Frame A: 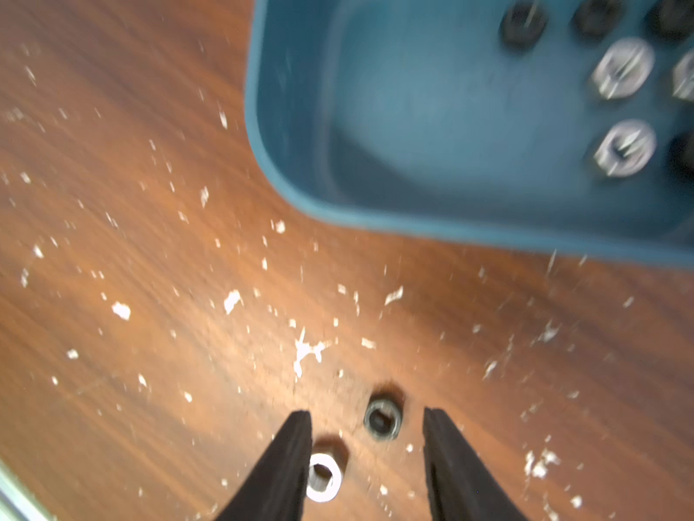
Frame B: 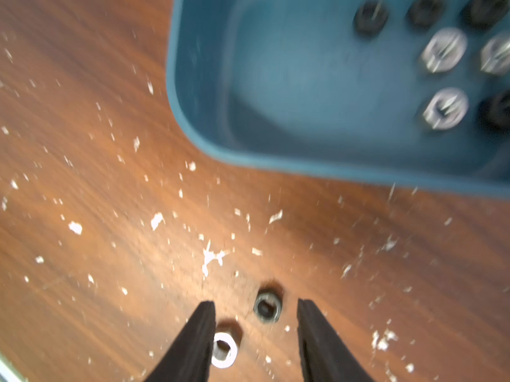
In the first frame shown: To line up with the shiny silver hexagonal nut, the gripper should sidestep right.
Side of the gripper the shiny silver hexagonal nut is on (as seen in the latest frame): right
